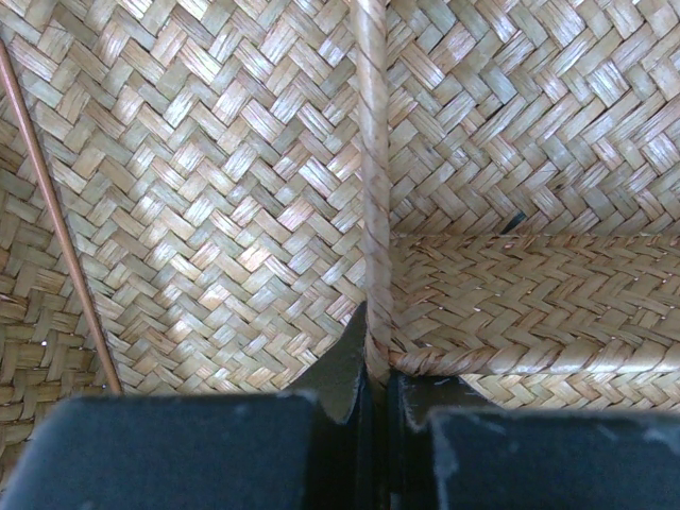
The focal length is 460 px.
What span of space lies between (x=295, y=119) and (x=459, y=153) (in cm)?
4.9

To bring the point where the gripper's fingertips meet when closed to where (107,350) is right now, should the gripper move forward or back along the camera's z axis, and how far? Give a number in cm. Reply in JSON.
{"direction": "forward", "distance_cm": 3.2}

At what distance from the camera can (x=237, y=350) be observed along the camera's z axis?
171 mm

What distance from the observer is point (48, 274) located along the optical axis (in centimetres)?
16.5

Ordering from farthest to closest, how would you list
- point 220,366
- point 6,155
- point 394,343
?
point 220,366
point 6,155
point 394,343

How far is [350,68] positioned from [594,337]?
0.093 metres

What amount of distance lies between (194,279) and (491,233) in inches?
3.94

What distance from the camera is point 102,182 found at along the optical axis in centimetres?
15.0

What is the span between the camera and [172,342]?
6.82 inches

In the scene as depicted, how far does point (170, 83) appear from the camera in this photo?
134mm

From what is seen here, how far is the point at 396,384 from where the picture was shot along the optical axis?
9.2cm

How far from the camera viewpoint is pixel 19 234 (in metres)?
0.157

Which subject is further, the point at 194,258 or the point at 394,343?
the point at 194,258

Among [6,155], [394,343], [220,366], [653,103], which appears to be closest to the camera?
[394,343]

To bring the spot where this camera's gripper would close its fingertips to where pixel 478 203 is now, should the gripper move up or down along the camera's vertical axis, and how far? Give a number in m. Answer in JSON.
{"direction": "up", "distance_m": 0.035}

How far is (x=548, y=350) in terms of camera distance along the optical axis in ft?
0.316

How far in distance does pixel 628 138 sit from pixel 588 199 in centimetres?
2.0

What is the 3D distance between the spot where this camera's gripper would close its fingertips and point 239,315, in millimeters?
51

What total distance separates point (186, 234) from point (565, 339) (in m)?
0.117

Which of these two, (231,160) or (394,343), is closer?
(394,343)

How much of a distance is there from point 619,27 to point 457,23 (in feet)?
0.140

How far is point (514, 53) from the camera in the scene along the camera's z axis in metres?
0.119

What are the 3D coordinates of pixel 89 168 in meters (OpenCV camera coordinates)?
(-0.077, -0.027, 0.149)

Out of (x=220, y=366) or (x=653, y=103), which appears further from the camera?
(x=220, y=366)

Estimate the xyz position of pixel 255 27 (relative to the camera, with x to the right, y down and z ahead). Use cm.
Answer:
(-2.3, -6.2, 12.6)

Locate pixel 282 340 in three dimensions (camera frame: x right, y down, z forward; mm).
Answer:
(-20, 31, 167)

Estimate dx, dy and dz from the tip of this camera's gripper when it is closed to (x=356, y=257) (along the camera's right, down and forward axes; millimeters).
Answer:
(-8, -19, 4)
